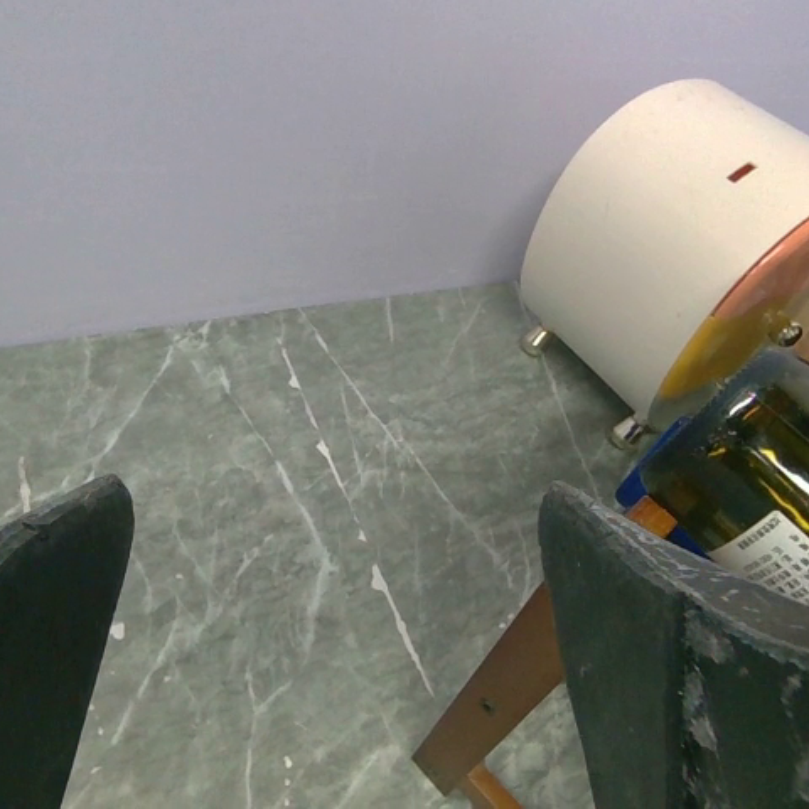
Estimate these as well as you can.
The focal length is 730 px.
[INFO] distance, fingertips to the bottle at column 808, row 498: 16.7 centimetres
